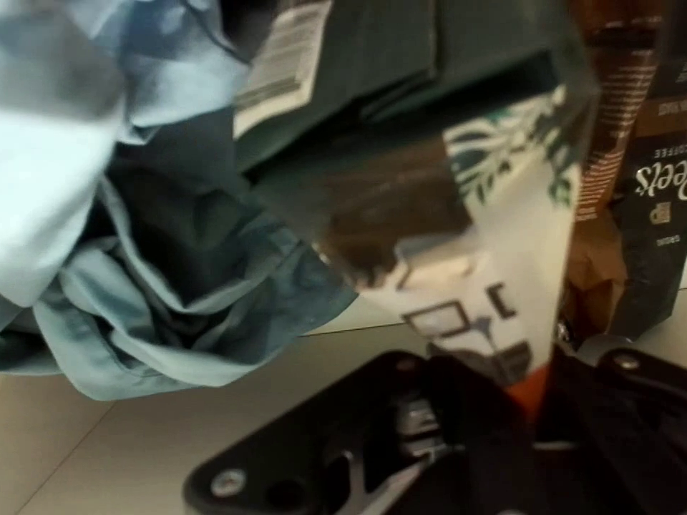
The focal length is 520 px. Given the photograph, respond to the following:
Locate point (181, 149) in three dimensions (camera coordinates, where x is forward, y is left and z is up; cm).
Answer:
(18.8, 5.6, 3.7)

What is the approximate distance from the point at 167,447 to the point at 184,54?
23.9 centimetres

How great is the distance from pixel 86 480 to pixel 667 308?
354mm

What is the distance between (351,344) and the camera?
0.376 m

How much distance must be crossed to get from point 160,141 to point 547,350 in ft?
0.483

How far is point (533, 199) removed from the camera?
0.073 metres

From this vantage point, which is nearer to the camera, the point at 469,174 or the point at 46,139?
the point at 469,174

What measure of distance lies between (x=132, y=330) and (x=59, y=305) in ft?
0.188

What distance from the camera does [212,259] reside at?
0.197 metres

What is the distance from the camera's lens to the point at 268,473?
8.9cm

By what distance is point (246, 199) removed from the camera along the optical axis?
208 mm

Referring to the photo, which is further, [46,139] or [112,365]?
[112,365]

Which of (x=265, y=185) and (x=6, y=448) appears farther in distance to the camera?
(x=6, y=448)

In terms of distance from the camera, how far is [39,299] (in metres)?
0.212

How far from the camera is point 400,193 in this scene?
7.3 cm

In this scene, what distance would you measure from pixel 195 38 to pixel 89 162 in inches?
1.66

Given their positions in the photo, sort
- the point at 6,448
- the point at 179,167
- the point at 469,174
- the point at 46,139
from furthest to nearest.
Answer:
the point at 6,448
the point at 179,167
the point at 46,139
the point at 469,174

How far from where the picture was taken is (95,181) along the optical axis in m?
0.132

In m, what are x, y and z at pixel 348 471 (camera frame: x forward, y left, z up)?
(0.101, -0.001, -0.041)

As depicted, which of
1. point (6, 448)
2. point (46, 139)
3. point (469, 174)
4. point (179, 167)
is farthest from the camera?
point (6, 448)

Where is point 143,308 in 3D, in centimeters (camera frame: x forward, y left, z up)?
(18.2, 6.6, -1.7)

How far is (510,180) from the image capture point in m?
0.071

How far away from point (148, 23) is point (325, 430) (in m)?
0.110
